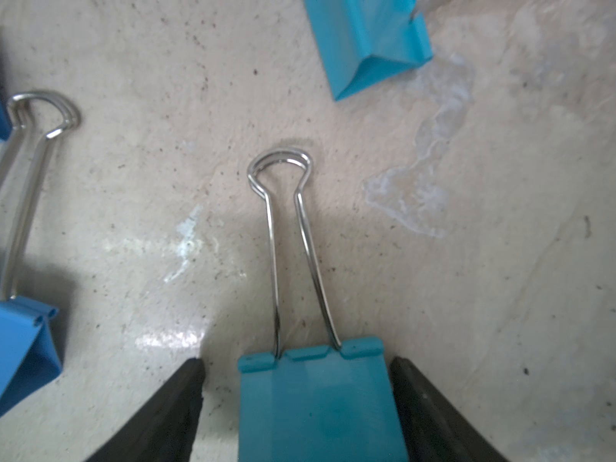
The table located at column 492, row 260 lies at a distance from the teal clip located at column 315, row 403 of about 0.08m.
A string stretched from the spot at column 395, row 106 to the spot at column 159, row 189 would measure 0.09m.
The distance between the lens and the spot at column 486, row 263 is 0.10m.
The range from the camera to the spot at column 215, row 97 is 0.09m.
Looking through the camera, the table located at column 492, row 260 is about 0.10m away.
